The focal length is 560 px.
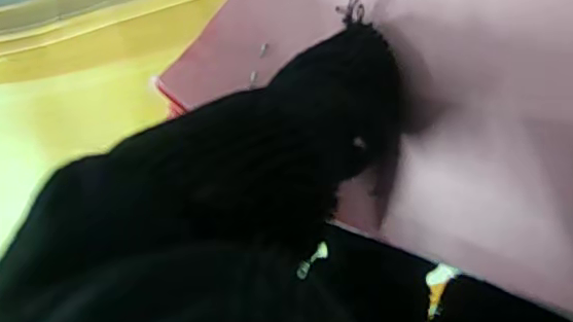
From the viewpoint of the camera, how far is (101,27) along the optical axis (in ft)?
1.947

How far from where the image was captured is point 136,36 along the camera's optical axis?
1.893ft

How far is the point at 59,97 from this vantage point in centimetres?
59.9

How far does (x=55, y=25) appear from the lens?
2.020ft

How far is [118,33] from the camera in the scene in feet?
1.920

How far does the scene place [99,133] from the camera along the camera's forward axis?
1.887ft

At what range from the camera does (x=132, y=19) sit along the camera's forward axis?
58.1 centimetres

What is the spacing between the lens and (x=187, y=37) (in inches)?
21.85

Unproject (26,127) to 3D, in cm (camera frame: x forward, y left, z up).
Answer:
(60.5, 27.5, 3.8)

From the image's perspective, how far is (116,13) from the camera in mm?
589
